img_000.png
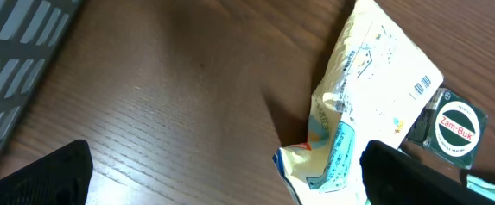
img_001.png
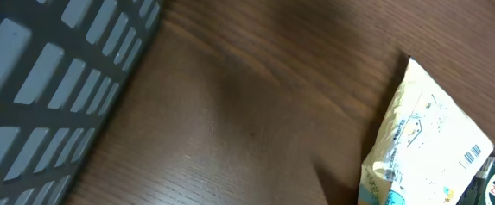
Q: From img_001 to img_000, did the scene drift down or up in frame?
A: Up
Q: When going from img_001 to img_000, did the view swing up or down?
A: Down
